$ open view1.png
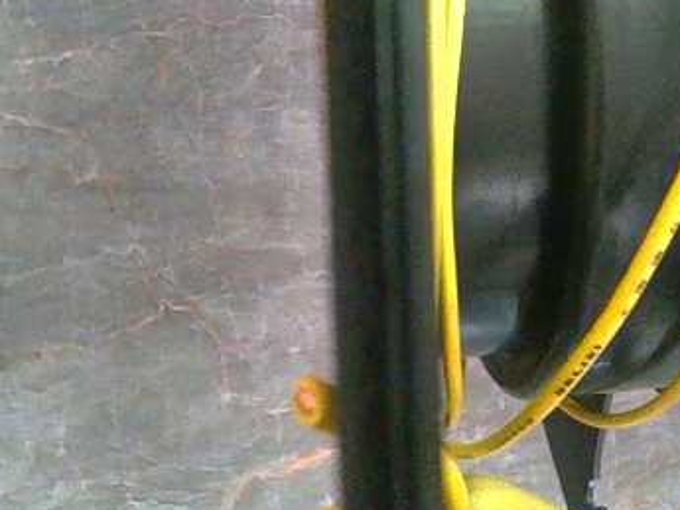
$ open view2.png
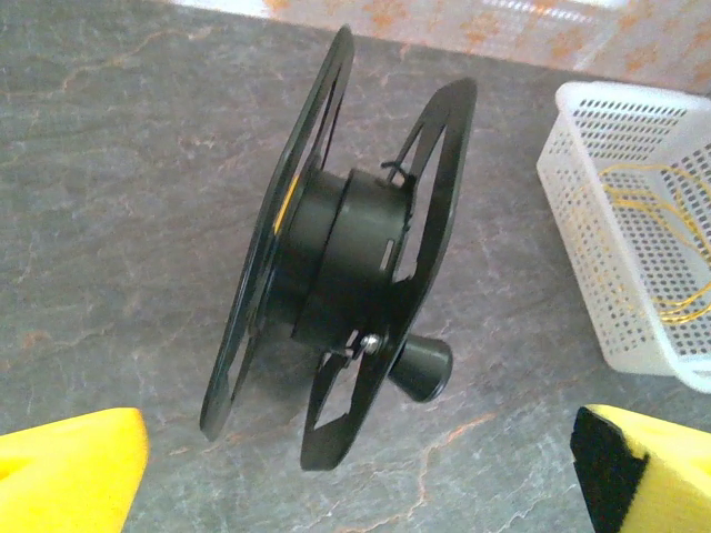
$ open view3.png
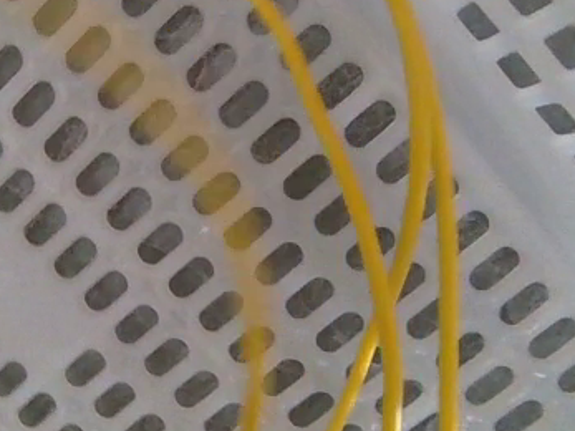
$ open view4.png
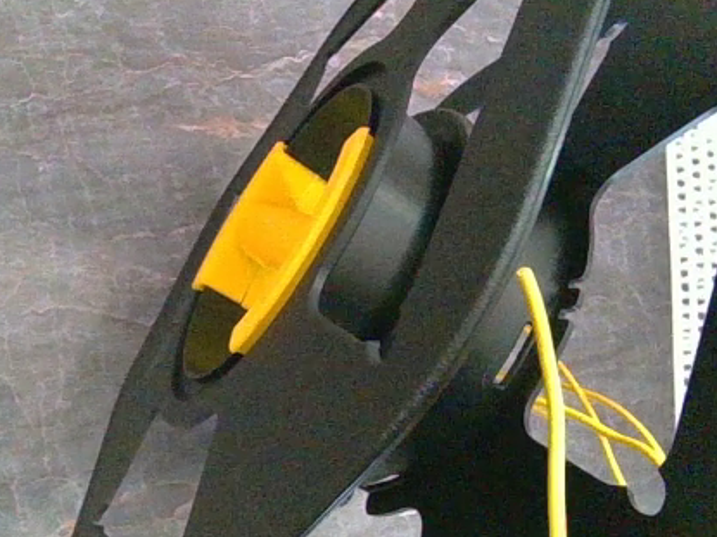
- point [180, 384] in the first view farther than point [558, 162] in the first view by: 10.8 inches
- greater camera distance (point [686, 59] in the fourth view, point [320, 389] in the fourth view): Point [686, 59] in the fourth view
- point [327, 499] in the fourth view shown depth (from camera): 4.0 inches
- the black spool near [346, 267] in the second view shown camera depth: 9.3 inches
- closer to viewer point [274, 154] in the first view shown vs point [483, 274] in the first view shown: Point [483, 274] in the first view shown
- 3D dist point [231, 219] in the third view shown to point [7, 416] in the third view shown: 2.7 inches
